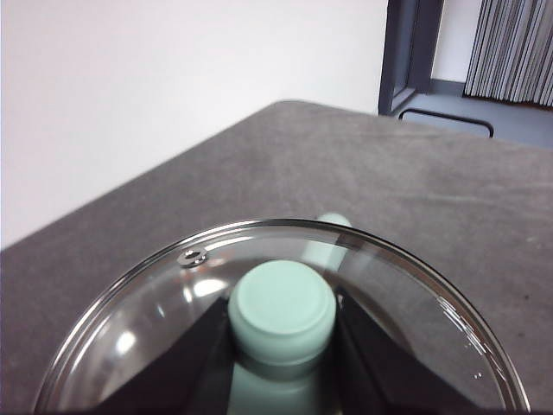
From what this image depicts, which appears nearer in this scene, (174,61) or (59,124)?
(59,124)

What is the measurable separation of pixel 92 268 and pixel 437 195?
450mm

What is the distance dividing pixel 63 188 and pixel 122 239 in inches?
4.72

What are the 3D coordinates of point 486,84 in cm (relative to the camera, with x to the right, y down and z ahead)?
(154.8, -93.9, 299.7)

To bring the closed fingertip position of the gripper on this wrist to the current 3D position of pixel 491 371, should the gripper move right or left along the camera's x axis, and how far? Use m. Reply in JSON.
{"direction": "right", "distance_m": 0.071}

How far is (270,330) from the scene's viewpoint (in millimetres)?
100

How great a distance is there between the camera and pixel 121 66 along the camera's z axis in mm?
540

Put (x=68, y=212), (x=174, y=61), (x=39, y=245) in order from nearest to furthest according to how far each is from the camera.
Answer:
(x=39, y=245)
(x=68, y=212)
(x=174, y=61)

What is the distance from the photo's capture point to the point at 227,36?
2.276ft

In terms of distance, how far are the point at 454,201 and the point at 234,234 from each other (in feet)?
1.422

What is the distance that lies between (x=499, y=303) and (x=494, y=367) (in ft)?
0.959

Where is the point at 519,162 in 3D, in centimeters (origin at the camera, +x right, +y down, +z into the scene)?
(37.2, -7.1, 62.1)

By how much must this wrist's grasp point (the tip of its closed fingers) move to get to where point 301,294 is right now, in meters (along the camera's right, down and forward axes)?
(0.004, -0.006, -0.014)

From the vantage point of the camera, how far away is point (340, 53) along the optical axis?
1085 millimetres

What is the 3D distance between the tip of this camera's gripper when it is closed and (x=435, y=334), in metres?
0.069

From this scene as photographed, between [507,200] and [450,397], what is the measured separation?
1.789 ft

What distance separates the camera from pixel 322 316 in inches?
4.10

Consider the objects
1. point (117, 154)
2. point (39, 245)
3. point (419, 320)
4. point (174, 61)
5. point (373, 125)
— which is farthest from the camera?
point (373, 125)

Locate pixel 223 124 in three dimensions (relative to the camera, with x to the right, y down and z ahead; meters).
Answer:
(-0.114, -0.159, 0.753)

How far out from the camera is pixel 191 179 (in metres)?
0.602

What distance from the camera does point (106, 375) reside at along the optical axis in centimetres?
14.0

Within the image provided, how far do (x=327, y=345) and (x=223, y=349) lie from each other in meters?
0.027

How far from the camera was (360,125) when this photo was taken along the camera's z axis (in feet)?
2.477

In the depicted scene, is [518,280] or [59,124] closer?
[518,280]

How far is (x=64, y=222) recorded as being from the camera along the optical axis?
0.519 meters

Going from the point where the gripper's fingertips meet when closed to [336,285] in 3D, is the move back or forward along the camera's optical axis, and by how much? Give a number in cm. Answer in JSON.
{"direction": "forward", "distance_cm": 5.0}
